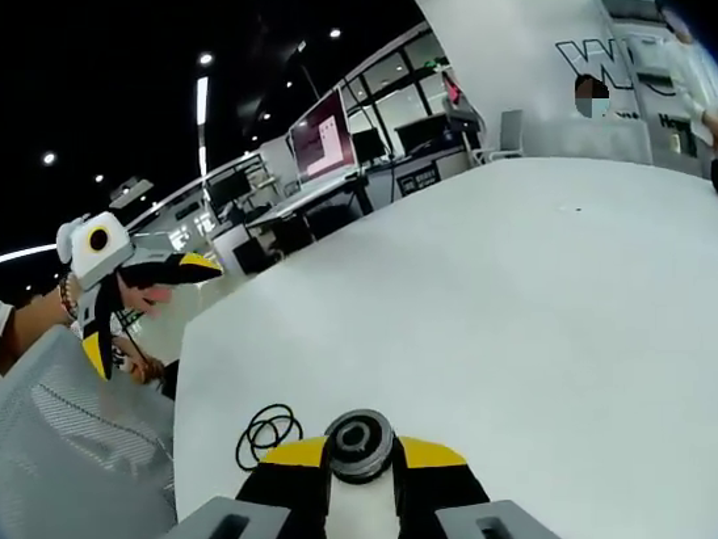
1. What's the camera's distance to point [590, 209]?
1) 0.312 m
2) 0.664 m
1)
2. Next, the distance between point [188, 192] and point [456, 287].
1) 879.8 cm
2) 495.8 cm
2)
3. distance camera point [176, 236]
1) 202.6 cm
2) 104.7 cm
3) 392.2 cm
3)
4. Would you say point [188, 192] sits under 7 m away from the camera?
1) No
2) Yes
2)
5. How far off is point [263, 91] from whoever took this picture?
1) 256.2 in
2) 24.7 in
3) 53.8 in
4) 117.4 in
4)
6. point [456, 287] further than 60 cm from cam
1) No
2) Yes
1)
